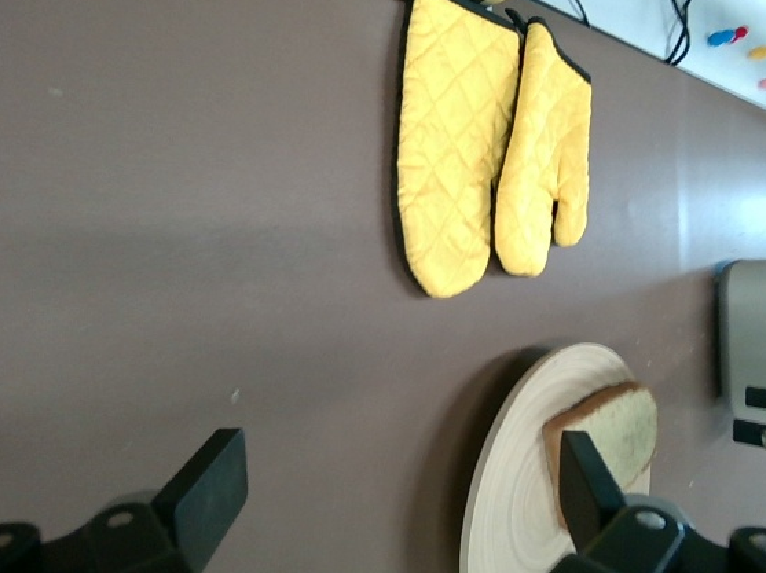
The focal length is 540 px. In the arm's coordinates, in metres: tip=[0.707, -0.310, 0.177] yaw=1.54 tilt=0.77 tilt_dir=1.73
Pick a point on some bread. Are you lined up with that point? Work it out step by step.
Bread: pixel (619, 415)
Going straight down, the gripper lands at: (199, 388)
Offset right in the image ≈ 0.385 m
Offset up in the image ≈ -0.078 m
Image right, in the arm's axes = (cos(yaw), sin(yaw)) = (cos(1.54), sin(1.54)) = (0.031, 1.000)
Image up, in the arm's axes = (-sin(yaw), cos(yaw)) = (-1.000, 0.031)
Move = offset right × image right + offset up × image up = 0.385 × (0.031, 1.000) + (-0.078) × (-1.000, 0.031) = (0.090, 0.383) m
Goal = tip + move = (0.707, -0.310) + (0.090, 0.383) = (0.797, 0.073) m
Length of the move = √(0.090² + 0.383²) = 0.393 m
Lined up (within 0.02 m)? 0.393 ≥ 0.02, so no
